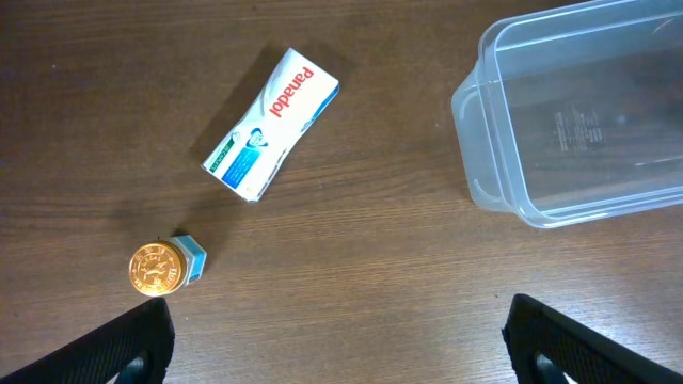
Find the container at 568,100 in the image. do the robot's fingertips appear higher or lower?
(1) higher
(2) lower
(2)

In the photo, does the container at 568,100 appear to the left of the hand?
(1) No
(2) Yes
(1)

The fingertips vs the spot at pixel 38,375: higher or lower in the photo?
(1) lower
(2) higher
(2)

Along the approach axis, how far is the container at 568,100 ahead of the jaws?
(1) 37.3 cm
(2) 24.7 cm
(2)

